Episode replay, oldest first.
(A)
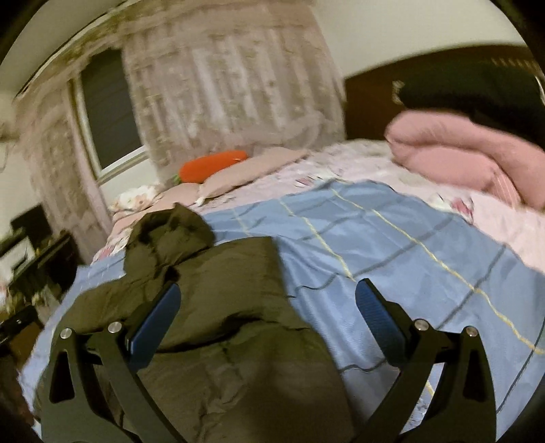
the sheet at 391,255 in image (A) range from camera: 32.2 centimeters
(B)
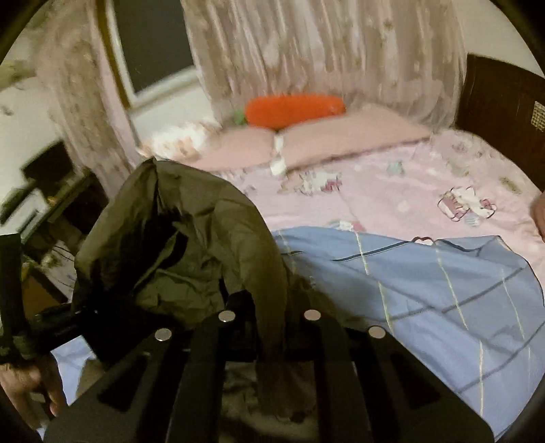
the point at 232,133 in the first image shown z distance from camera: 143.4 centimeters
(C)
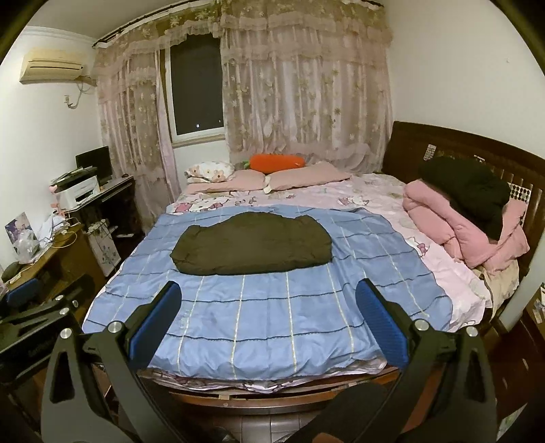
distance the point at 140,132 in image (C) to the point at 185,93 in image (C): 58.5 centimeters
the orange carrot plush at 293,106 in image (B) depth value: 88.0 centimeters
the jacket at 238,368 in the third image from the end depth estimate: 19.7 centimeters
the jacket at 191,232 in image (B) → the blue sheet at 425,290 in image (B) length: 37.5 centimeters
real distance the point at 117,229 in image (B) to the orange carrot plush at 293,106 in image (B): 95.4 centimeters
